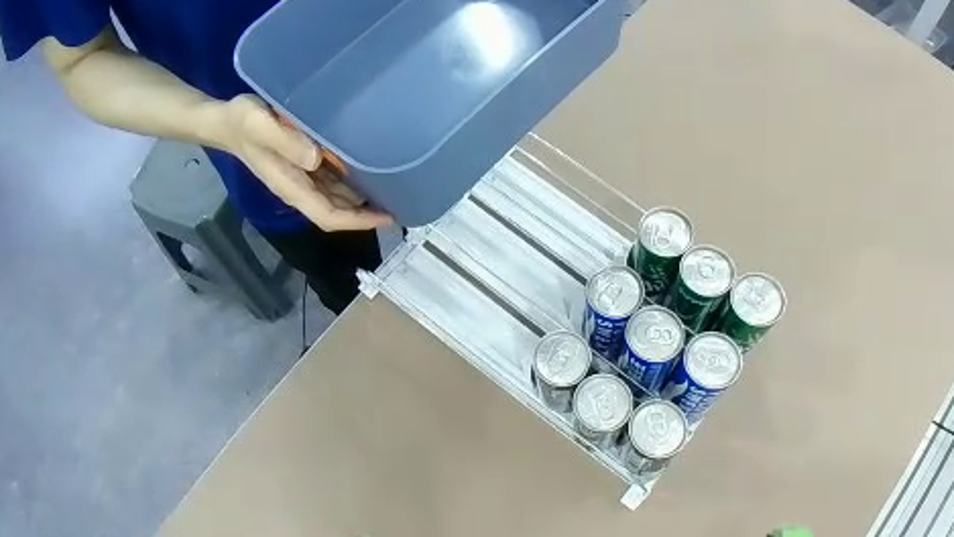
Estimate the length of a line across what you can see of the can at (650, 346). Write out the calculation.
Actual span ≈ 4.7 cm
Edges: (625, 333), (673, 359)
Span in pixels = √((673 - 625)² + (359 - 333)²) = 55 px
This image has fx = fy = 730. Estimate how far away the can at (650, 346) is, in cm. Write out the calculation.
Distance = focal length · actual span / span in pixels = 730 · 4.7 / 55 = 62.4 cm
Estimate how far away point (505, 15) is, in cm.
60.1
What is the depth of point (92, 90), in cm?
52.4
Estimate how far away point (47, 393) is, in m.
1.615
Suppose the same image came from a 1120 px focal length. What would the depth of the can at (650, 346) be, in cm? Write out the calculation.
Distance = focal length · actual span / span in pixels = 1120 · 4.7 / 55 = 95.7 cm
